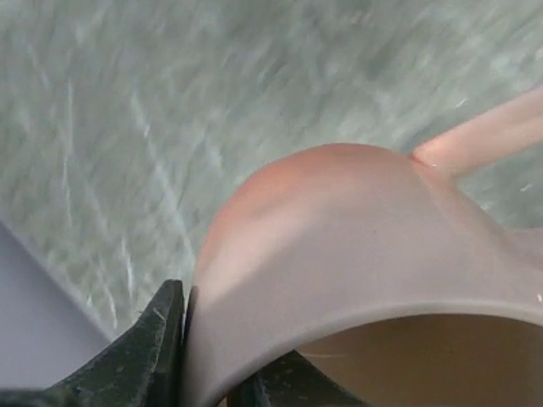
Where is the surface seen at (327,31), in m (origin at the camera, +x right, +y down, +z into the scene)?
(0.026, -0.083, 0.267)

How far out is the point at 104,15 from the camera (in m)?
0.28

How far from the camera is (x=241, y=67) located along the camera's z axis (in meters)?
0.28

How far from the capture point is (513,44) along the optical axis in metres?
0.26

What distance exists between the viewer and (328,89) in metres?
0.28

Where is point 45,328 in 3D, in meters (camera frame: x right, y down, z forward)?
(-0.159, 0.088, 0.357)

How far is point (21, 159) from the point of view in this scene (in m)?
0.32

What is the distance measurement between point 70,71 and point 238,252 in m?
0.23

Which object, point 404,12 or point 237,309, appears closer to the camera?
point 237,309

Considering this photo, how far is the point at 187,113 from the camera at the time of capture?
0.29 metres

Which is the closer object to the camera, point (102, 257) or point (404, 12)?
point (404, 12)

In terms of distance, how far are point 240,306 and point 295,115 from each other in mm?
201

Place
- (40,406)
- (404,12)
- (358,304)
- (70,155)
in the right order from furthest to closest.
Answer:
(70,155)
(404,12)
(358,304)
(40,406)

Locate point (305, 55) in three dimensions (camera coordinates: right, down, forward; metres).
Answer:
(0.016, -0.074, 0.273)

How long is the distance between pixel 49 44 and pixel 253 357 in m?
0.27

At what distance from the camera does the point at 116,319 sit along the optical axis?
0.36 meters

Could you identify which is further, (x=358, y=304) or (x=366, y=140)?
(x=366, y=140)

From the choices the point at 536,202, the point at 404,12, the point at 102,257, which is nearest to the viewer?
the point at 404,12

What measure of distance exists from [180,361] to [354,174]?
0.06 m

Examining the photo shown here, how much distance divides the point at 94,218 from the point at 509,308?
28.8 centimetres

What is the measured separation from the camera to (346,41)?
267mm

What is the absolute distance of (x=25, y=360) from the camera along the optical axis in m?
0.33

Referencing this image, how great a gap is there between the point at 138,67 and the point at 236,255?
0.21 meters
